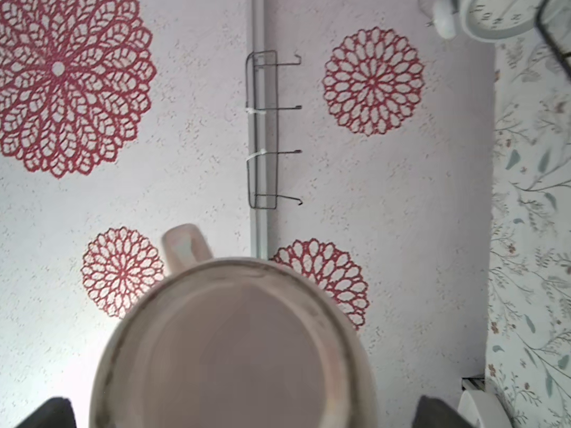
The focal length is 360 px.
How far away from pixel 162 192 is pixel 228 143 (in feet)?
0.500

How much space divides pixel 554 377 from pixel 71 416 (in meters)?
0.541

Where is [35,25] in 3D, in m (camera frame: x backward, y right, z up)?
(-0.619, -0.472, 0.330)

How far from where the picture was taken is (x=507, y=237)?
54.4 centimetres

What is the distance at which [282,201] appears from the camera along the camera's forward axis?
65.2 cm

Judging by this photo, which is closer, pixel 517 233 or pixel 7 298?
pixel 517 233

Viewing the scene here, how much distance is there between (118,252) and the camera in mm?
655

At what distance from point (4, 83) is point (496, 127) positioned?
859mm

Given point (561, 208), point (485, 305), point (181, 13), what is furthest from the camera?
point (485, 305)

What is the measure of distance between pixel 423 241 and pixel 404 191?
0.091 meters

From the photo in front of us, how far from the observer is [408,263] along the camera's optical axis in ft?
2.185

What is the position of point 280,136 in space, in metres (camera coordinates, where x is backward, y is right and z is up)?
(-0.640, -0.013, 0.129)

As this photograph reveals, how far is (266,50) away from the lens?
1.987ft

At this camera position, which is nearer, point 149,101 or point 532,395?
point 532,395

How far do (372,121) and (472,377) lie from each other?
0.468 meters

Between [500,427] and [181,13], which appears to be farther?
[181,13]

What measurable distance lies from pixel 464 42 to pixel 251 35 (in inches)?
13.92

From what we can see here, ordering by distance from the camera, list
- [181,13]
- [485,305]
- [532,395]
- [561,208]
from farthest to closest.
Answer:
[485,305]
[181,13]
[532,395]
[561,208]

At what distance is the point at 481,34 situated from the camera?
0.456 meters

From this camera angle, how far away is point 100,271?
2.158 feet

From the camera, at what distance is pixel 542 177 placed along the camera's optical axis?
475 millimetres

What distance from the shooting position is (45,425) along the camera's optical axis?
0.252 ft

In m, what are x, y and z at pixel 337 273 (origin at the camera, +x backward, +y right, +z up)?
(-0.667, 0.091, -0.103)
